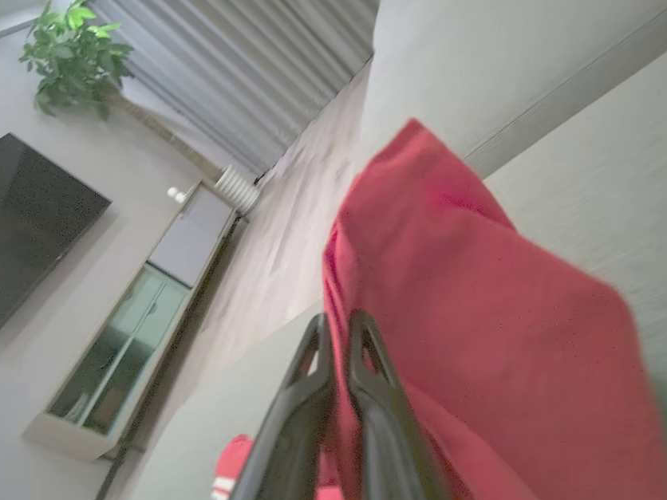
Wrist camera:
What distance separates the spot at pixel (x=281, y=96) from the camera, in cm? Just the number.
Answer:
370.2
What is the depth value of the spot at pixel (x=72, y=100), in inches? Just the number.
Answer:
115.8
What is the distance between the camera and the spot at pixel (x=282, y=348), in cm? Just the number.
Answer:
44.4
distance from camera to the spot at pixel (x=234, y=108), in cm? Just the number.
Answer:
382.7
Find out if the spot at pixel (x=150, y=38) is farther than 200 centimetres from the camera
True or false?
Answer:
True.
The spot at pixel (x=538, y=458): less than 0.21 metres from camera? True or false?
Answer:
True.
